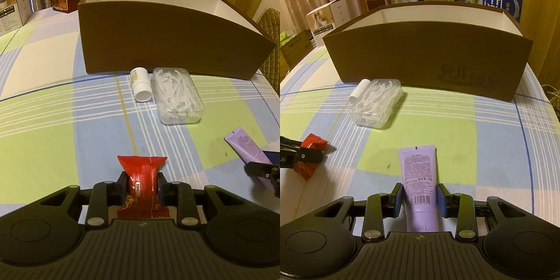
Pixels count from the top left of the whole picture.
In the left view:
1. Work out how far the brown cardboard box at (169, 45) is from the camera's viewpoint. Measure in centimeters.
Somewhere near 20.2 centimeters.
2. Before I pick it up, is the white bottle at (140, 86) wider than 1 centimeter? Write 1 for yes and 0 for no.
1
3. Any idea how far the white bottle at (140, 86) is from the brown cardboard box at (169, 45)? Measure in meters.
0.077 meters
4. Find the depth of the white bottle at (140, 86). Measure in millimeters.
About 206 millimeters.
